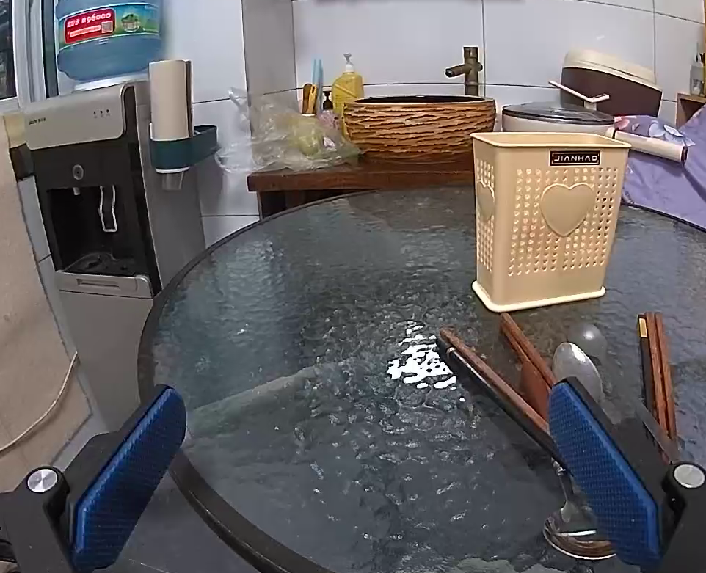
What's the range from the camera to pixel (626,472)? Report lengths in cm. A rough figure will do.
7
Let me know how far beyond pixel (271,469) pixel (654,285) sits along the viewing direction. Report lengths in cm. A rough figure will do.
16
What depth would a depth sensor at the camera report for pixel (513,152)? Report lengths in cm. A rough figure will do.
34
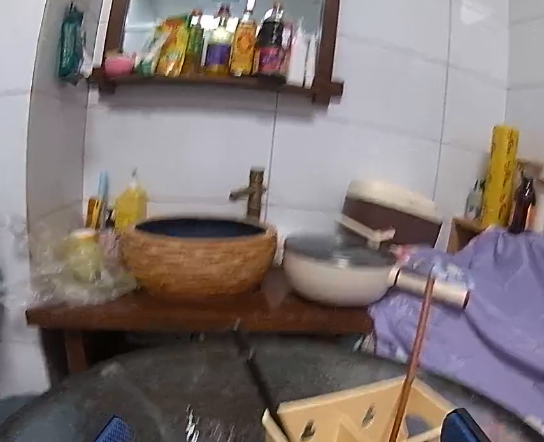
What's the range from the camera to pixel (120,283)? Report lengths in cm. A rough figure will do.
85
What depth would a depth sensor at the camera report for pixel (302,153)? Report lengths in cm. A rough figure will do.
125
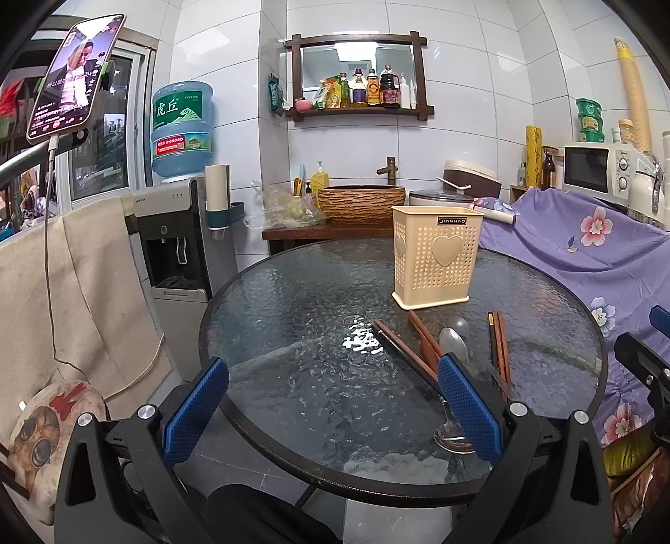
What's the range from the camera to pixel (276,302)? Report lengths in cm. A rough figure will do.
45
What depth would a depth sensor at the camera report for pixel (489,267)? Report lengths in cm. A rough figure will do.
57
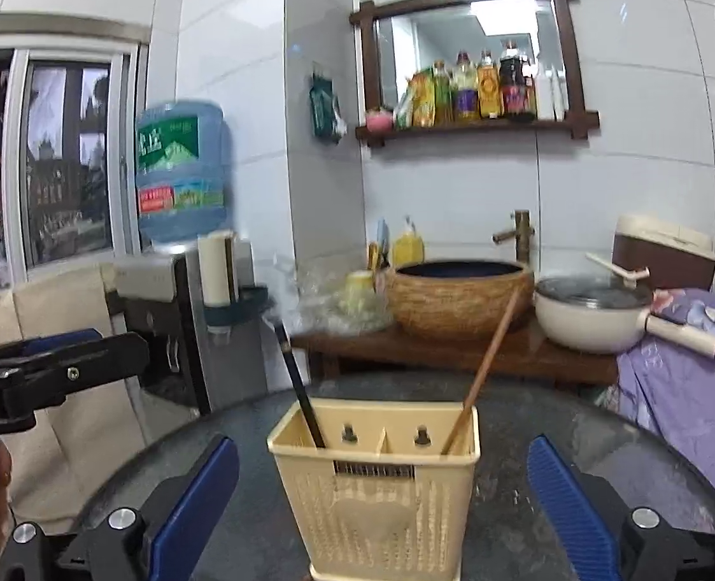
What's the range from the camera to pixel (639,264)? Report lengths in cm. A rough figure will do.
77
What depth would a depth sensor at the camera report for pixel (416,228)? Report lengths in cm. A rough figure will do.
129
